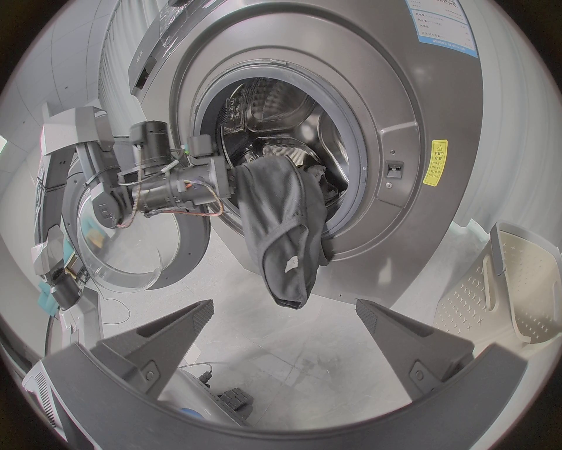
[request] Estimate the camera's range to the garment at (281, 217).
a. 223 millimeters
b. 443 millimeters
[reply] a
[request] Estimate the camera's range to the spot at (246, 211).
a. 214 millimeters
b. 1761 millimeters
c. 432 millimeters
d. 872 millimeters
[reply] a
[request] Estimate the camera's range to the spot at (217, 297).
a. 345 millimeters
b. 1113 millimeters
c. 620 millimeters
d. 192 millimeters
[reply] c
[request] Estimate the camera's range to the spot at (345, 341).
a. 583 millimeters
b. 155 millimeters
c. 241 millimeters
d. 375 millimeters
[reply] d
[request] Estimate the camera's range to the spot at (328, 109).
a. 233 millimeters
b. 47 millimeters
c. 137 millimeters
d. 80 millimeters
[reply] c
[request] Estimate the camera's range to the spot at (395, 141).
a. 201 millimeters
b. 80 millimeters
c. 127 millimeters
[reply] c
